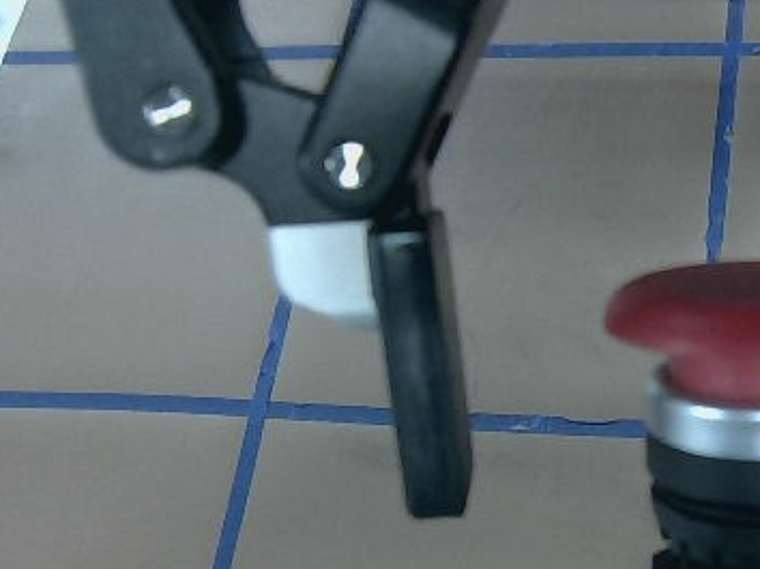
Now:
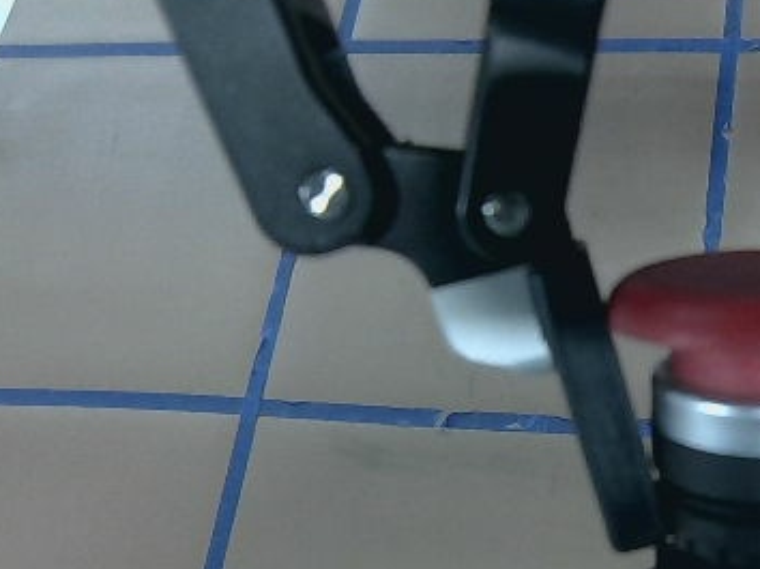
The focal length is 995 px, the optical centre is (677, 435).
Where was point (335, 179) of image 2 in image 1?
moved
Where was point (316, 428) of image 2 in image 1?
[323, 430]
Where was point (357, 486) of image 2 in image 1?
[363, 487]
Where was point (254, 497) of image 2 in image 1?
[261, 498]
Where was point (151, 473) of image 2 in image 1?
[160, 475]
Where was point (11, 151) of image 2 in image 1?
[20, 156]
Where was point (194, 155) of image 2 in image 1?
hidden
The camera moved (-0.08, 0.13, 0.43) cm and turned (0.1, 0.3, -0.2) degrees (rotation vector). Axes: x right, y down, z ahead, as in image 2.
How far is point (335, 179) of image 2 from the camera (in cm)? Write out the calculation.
Same point in image 1: it moved, so can't triangulate
Estimated depth ≈ 10.9 cm
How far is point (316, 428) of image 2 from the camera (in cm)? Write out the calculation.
Same point in image 1: (323, 430)
Lens distortion: small
Corrected for the turn = (323, 430) rotated by (-0.1, -0.3, 0.2) degrees = (317, 430)
Parallax in y = 430 − 428 = 2 px, too small to triangulate
Estimated depth ≈ 52.3 cm
